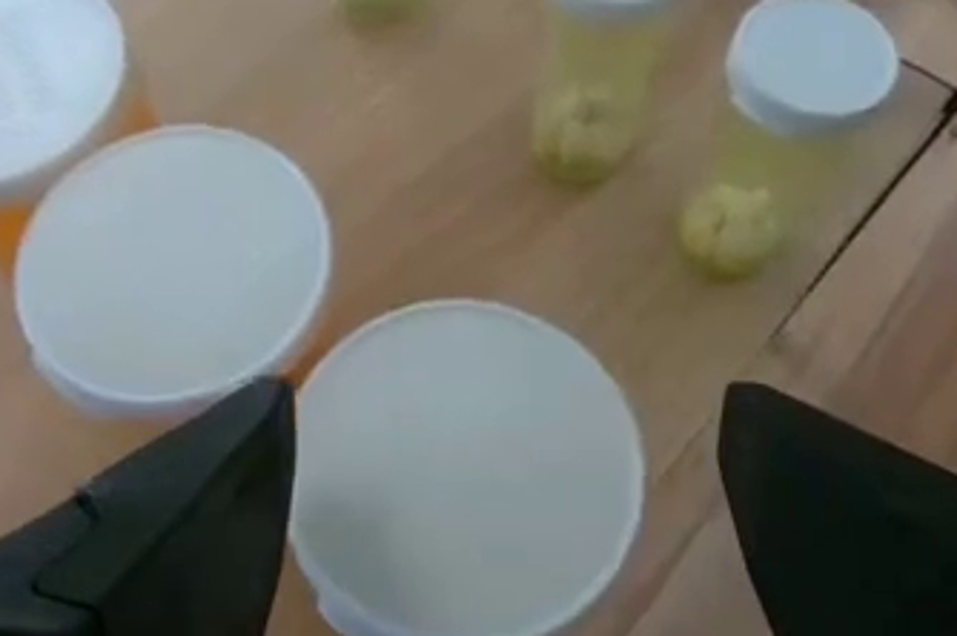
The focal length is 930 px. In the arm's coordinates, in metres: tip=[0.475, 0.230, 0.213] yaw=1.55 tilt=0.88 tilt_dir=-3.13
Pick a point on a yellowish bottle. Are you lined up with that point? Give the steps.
Yellowish bottle: at (815, 55)
Where the gripper would land if lowered vertically: (527, 438)
Error right in the image: about 0.050 m
Error up in the image: about 0.066 m
Image right, in the arm's axes = (cos(yaw), sin(yaw)) = (cos(1.55), sin(1.55)) = (0.021, 1.000)
Image up, in the arm's axes = (-sin(yaw), cos(yaw)) = (-1.000, 0.021)
Move = error right * image right + error up * image up = 0.050 * (0.021, 1.000) + 0.066 * (-1.000, 0.021) = (-0.065, 0.051) m
New position = tip + move = (0.475, 0.230) + (-0.065, 0.051) = (0.410, 0.281) m
Length of the move = sqrt((-0.065)^2 + 0.051^2) = 0.083 m
Lined up (within 0.02 m)? 0.083 >= 0.02, so no
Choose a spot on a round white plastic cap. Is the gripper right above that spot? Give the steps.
Round white plastic cap: at (471, 459)
Where the gripper would land if lowered vertically: (527, 438)
Error right in the image: about -0.007 m
Error up in the image: about -0.003 m
Image right, in the arm's axes = (cos(yaw), sin(yaw)) = (cos(1.55), sin(1.55)) = (0.021, 1.000)
Image up, in the arm's axes = (-sin(yaw), cos(yaw)) = (-1.000, 0.021)
Move = error right * image right + error up * image up = -0.007 * (0.021, 1.000) + (-0.003) * (-1.000, 0.021) = (0.003, -0.007) m
New position = tip + move = (0.475, 0.230) + (0.003, -0.007) = (0.478, 0.223) m
Length of the move = sqrt(0.003^2 + (-0.007)^2) = 0.008 m
Lined up (within 0.02 m)? 0.008 < 0.02, so yes
